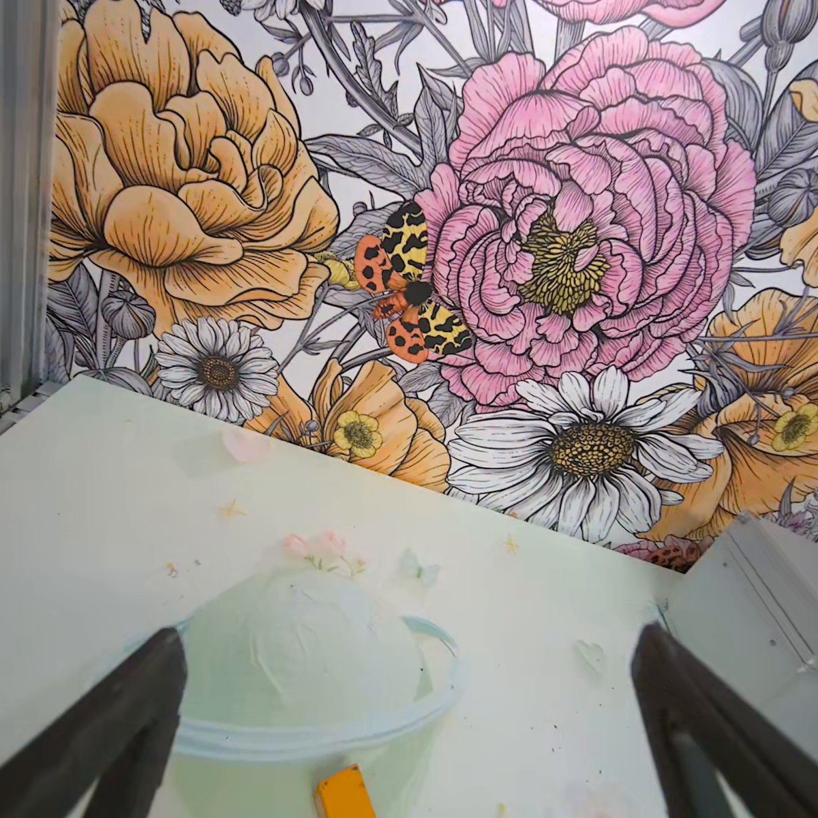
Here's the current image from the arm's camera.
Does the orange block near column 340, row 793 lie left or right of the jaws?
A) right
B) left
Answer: B
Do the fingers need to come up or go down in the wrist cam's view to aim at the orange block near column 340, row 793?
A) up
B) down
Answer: B
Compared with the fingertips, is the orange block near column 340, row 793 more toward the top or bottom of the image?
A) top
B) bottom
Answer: B
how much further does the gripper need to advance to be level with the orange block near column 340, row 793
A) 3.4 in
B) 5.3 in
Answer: A
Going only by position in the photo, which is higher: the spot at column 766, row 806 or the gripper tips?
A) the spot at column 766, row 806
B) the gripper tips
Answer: B
